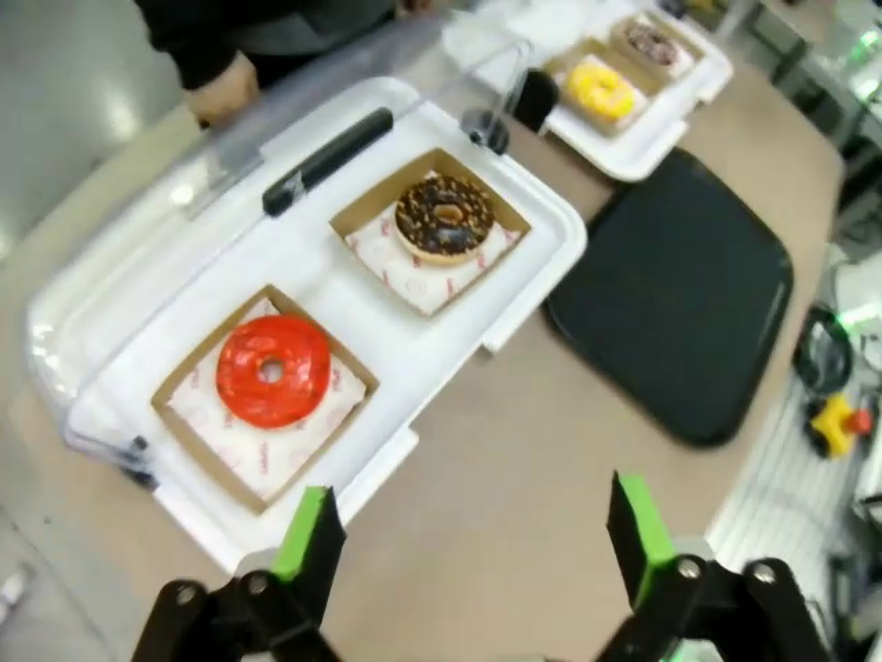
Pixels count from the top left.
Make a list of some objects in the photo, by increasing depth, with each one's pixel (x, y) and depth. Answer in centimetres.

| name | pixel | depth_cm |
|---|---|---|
| clear plastic cover | [83, 327] | 22.5 |
| white tray | [130, 277] | 23.0 |
| red donut | [273, 371] | 38.7 |
| white tray | [492, 75] | 40.3 |
| chocolate donut | [445, 219] | 45.5 |
| cardboard box | [374, 202] | 45.6 |
| black tray | [678, 294] | 51.0 |
| yellow donut | [598, 88] | 54.9 |
| cardboard box | [642, 80] | 59.3 |
| cardboard box | [618, 39] | 61.0 |
| chocolate donut | [645, 39] | 61.1 |

